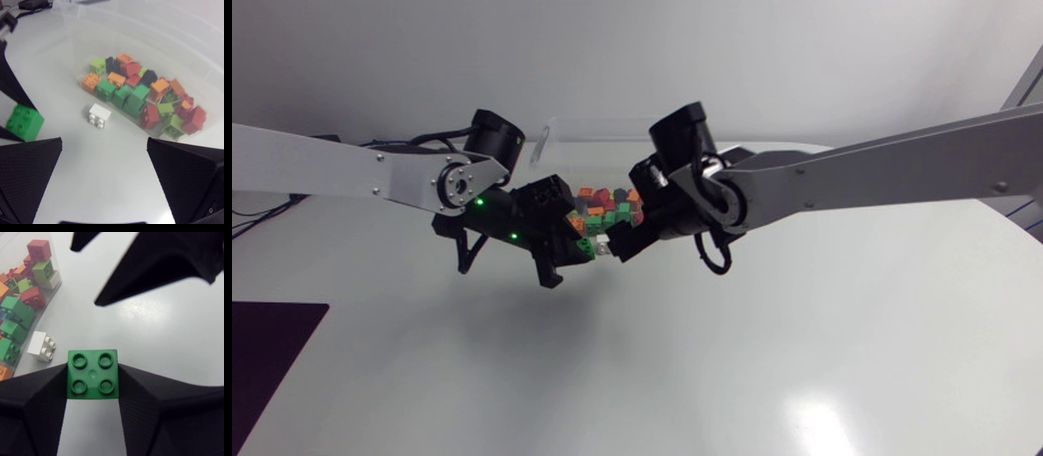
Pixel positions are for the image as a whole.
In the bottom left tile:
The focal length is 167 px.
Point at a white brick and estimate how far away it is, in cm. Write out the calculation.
Pixel: (42, 345)
Edges: (38, 359), (46, 333)
Span in pixels = √((46 - 38)² + (359 - 333)²) = 27 px
Actual span ≈ 3.6 cm
Depth = focal length × actual span / span in pixels = 167 × 3.6 / 27 = 22.3 cm
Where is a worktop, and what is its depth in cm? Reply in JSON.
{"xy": [180, 351], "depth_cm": 19.7}
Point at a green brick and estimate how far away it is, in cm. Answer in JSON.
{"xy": [93, 374], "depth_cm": 9.8}
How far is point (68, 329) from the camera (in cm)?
24.5
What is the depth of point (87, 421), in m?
0.175
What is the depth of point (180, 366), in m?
0.187
